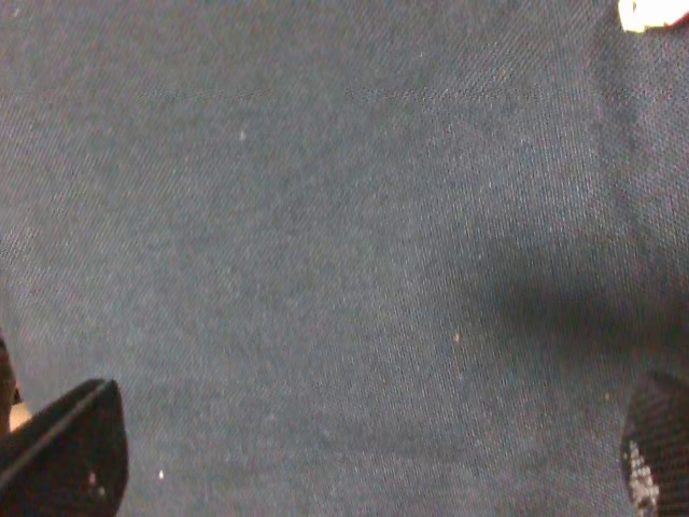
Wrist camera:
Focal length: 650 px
1. I need to know if the spot at pixel column 244, row 430 is closer than 50 centimetres to the camera.
yep
2. Does the spot at pixel column 265, row 218 sit beyond the 12 centimetres mark from the camera?
yep
3. What depth would a depth sensor at the camera report for the spot at pixel column 556, row 458? No need to be exact. Don't use digits.
thirty centimetres
4. What's the depth to the spot at pixel column 367, row 129? No need to be exact. Don't use digits.
twenty-eight centimetres
